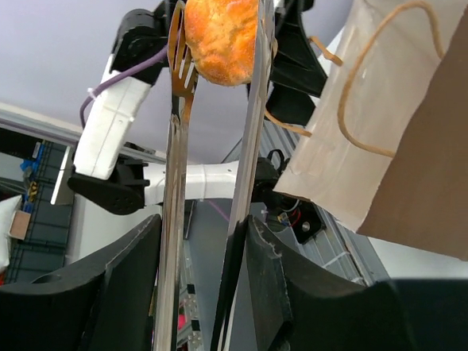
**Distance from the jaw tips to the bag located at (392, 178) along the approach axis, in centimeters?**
8.0

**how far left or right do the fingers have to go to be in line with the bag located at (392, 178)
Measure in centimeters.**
right by 14.6

